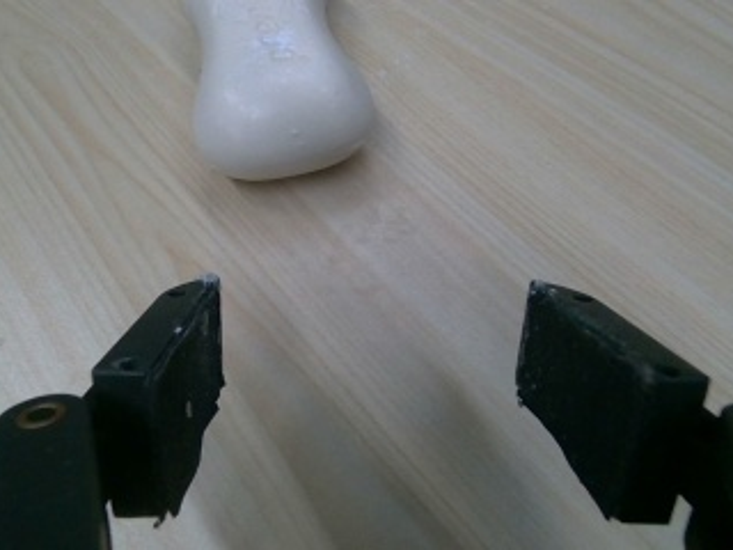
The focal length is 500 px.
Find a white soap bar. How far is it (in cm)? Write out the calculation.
Location: (285, 104)
Endpoints: (197, 92), (363, 80)
Apparent size = √((363 - 197)² + (92 - 80)²) = 166 px
Actual size ≈ 4.7 cm
Depth = focal length × actual size / apparent size = 500 × 4.7 / 166 = 14.2 cm
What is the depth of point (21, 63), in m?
0.180
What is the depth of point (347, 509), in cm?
12.0
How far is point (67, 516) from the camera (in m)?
0.049
